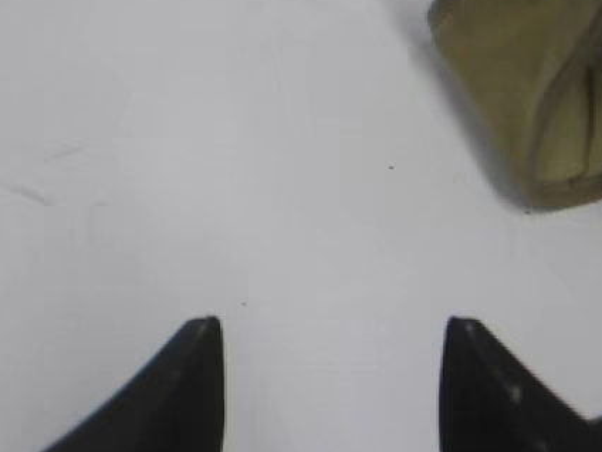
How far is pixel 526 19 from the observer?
379mm

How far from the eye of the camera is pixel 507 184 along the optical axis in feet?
1.385

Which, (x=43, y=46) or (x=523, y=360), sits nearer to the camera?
(x=523, y=360)

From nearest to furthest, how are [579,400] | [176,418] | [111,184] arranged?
[176,418], [579,400], [111,184]

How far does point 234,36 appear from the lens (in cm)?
48.3

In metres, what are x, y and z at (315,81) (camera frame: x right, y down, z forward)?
(0.010, -0.097, 0.462)

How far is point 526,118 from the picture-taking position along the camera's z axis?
0.378 meters

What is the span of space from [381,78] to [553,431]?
40.0 cm

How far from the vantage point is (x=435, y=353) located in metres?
0.370

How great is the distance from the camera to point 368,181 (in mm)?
423

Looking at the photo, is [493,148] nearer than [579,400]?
No

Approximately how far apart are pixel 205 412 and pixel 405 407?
0.877 feet

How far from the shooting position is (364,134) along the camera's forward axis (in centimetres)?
44.0

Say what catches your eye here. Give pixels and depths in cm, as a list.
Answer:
- bag [601,51]: 32.2 cm

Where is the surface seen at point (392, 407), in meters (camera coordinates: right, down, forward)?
(0.046, 0.090, 0.356)

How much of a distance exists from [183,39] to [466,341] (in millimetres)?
415

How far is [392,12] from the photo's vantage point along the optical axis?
495mm

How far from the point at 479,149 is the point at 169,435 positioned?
1.238 feet
